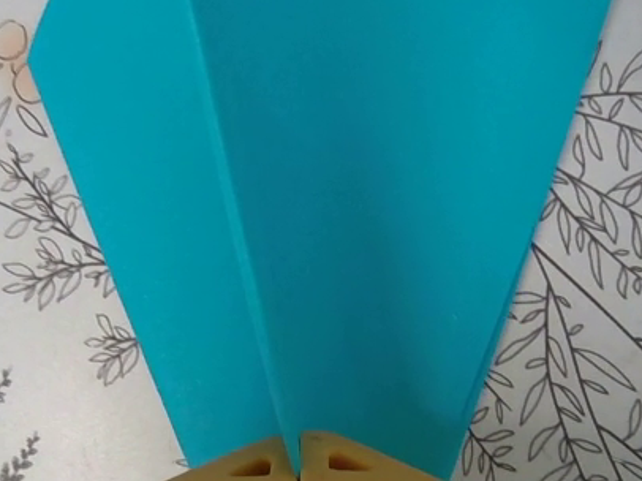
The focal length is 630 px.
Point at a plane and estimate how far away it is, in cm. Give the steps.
Location: (373, 130)
Endpoints: (59, 142), (554, 170)
Size in pixels = √((554 - 59)² + (170 - 142)²) = 496 px
Physical size ≈ 8.7 cm
Depth = focal length · physical size / size in pixels = 630 · 8.7 / 496 = 11.1 cm
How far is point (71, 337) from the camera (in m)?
0.11
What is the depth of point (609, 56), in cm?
10.1
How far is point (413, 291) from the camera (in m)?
0.10
